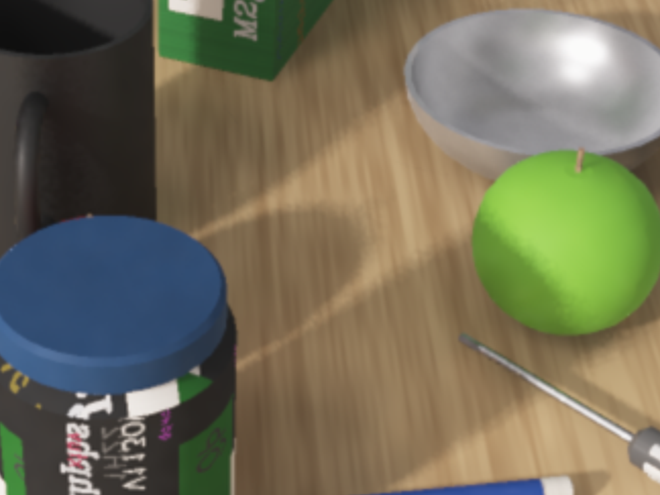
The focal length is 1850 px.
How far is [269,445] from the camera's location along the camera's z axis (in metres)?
0.697

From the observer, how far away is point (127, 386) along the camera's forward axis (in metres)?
0.555

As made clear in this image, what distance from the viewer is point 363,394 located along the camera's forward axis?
28.44 inches

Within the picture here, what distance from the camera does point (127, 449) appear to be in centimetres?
56.6

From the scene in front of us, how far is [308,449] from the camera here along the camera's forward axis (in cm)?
69.6

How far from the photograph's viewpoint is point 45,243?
0.593 metres

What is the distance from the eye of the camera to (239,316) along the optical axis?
2.482 ft

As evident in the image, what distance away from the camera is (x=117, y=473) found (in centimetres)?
57.2
